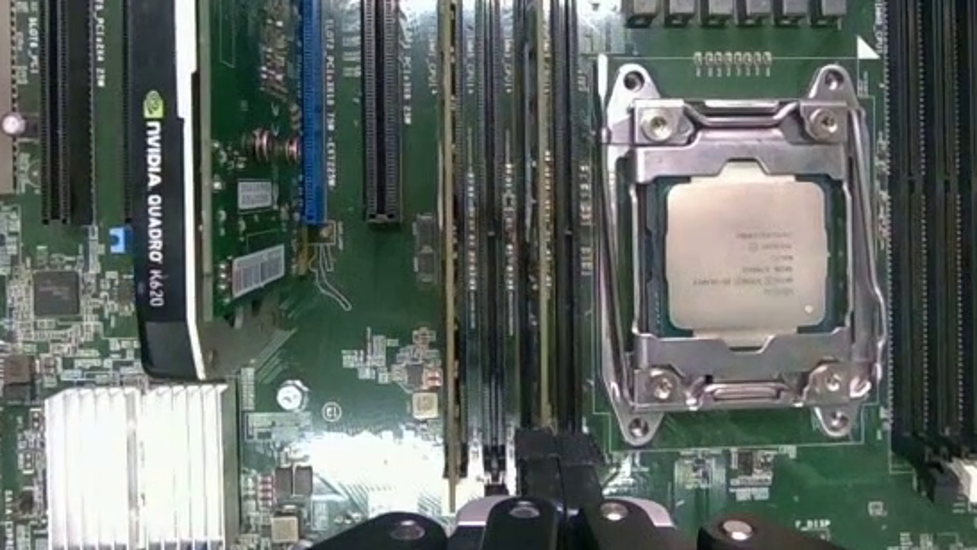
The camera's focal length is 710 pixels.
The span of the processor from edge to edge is 0.044 m.
